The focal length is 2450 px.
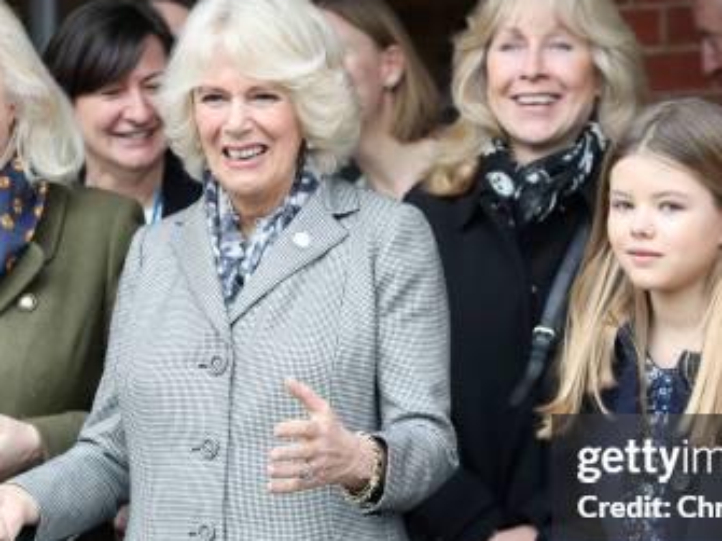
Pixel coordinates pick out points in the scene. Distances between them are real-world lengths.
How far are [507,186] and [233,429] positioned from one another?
973 mm

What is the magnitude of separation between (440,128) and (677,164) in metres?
1.79

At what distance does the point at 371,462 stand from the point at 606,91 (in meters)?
1.34

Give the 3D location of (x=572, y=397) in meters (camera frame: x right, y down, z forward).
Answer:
(0.36, 0.22, 4.14)

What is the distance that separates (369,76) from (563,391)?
1.71 meters

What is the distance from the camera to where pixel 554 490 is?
4301 millimetres

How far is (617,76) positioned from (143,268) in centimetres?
115

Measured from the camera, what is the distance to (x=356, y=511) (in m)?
4.00

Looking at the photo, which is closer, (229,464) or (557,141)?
(229,464)

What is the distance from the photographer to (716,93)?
6.86 metres

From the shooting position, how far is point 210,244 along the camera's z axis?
165 inches

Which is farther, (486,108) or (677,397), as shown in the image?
(486,108)

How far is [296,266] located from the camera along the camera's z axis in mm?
4080

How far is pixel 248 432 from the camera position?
3.99 metres

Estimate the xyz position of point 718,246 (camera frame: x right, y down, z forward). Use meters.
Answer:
(0.61, -0.04, 4.17)

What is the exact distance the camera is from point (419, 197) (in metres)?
4.86

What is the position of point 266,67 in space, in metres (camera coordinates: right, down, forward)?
(-0.16, -0.34, 4.16)

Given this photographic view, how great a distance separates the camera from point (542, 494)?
4.52 meters

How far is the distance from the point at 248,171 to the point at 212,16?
0.28m

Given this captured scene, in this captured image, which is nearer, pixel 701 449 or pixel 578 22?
pixel 701 449

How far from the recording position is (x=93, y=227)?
4.56 meters
